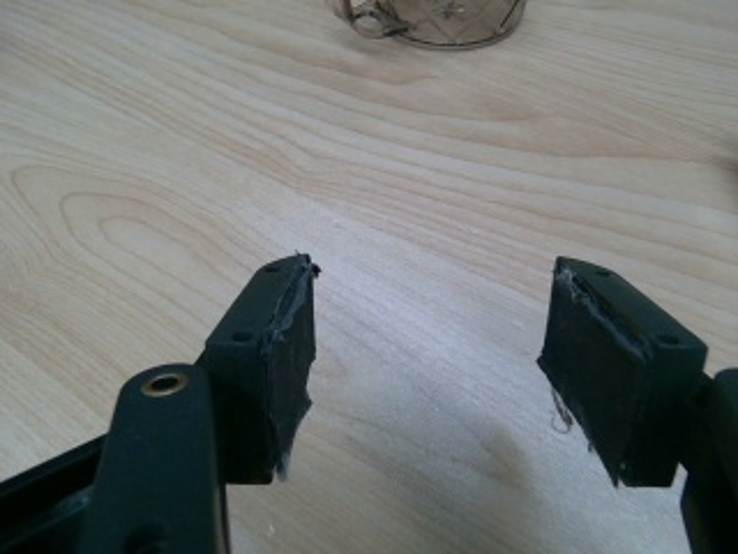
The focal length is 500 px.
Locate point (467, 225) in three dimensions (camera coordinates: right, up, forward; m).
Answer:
(0.032, 0.017, 0.163)

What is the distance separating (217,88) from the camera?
218 mm

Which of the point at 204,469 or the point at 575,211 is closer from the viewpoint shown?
the point at 204,469

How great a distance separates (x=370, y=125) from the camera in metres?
0.196

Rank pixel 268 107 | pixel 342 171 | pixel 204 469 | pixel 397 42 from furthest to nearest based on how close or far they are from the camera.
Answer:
pixel 397 42 → pixel 268 107 → pixel 342 171 → pixel 204 469

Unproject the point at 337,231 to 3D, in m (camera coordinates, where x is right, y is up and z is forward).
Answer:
(-0.010, 0.015, 0.165)

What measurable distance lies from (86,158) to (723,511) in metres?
0.217

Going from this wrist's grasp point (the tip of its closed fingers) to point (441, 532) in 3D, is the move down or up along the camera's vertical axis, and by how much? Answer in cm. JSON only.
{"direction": "down", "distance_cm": 5.0}

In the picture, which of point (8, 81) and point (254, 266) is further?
point (8, 81)

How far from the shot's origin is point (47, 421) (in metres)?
0.134

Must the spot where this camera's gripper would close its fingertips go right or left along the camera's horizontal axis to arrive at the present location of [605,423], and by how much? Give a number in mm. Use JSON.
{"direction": "right", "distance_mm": 23}

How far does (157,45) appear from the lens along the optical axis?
24.3cm

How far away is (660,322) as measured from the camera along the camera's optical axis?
0.071 meters

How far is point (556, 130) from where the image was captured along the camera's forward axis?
187 mm

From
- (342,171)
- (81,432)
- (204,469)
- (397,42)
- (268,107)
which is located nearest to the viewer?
(204,469)

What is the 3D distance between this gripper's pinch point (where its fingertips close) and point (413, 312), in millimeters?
33

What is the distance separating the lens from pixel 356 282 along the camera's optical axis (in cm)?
15.2

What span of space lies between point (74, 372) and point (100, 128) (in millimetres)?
112

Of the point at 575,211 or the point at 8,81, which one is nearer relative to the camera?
the point at 575,211

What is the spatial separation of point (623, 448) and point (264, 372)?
0.053m

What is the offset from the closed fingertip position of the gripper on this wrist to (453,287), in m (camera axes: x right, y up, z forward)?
(0.011, 0.003, 0.037)

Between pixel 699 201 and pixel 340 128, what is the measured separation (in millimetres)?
131

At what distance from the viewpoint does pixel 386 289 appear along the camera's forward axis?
0.150 metres

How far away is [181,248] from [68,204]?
5.1cm

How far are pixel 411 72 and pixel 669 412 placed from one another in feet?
0.603

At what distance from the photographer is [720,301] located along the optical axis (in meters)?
0.139

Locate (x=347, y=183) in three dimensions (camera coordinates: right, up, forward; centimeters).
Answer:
(-0.7, 3.3, 17.7)
